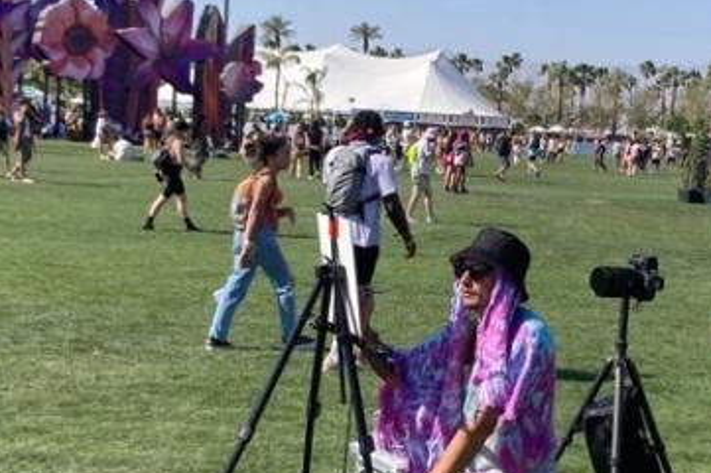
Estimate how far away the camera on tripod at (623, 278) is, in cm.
478.9
